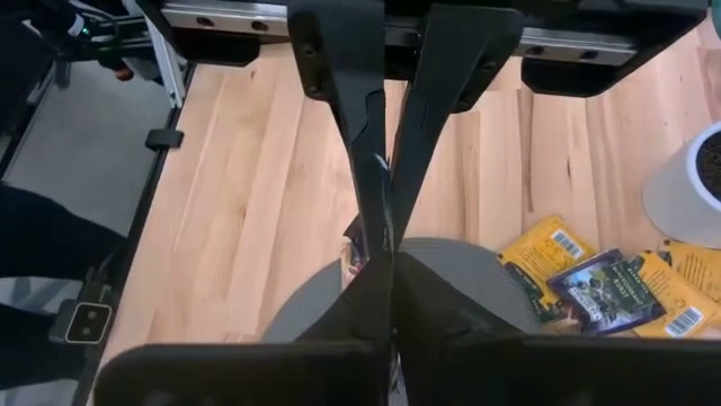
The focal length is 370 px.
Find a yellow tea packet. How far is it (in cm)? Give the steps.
Pixel: (549, 248)
Endpoints: (526, 290), (585, 243)
Size in pixels = sqrt((585 - 526)^2 + (290 - 243)^2) = 75 px
Actual size ≈ 7.3 cm
Depth = focal length * actual size / size in pixels = 370 * 7.3 / 75 = 36.0 cm
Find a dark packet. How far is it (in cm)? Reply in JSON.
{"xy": [599, 287], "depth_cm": 32.4}
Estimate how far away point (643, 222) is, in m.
0.350
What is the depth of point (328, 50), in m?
0.111
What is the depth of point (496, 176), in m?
0.399
